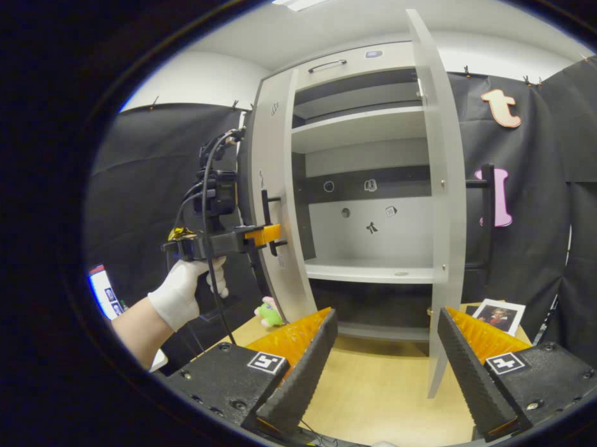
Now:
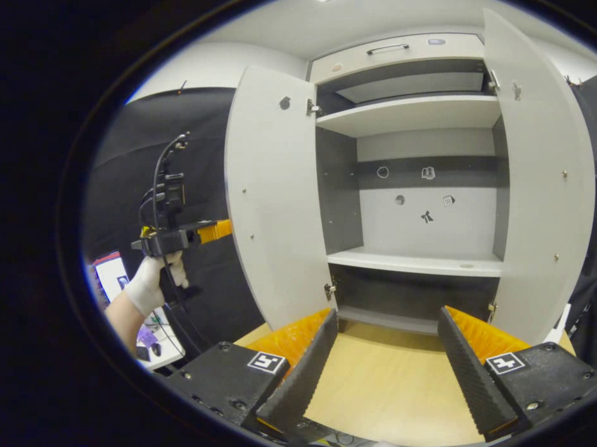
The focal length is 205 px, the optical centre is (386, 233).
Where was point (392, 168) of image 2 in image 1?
[337, 182]
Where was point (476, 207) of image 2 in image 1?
[417, 216]
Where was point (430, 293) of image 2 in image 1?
[373, 301]
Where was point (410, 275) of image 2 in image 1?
[358, 284]
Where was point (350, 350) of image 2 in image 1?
hidden
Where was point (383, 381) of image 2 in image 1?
[338, 385]
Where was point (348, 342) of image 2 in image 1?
hidden
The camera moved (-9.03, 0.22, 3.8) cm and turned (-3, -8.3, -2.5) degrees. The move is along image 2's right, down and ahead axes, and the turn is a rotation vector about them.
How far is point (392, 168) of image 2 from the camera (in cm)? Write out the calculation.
Same point in image 1: (337, 182)
Lens distortion: too large to triangulate
Depth by eye ≈ 71.9 cm
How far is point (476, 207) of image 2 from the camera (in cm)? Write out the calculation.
Same point in image 1: (417, 216)
Lens distortion: too large to triangulate
Depth by eye ≈ 66.1 cm
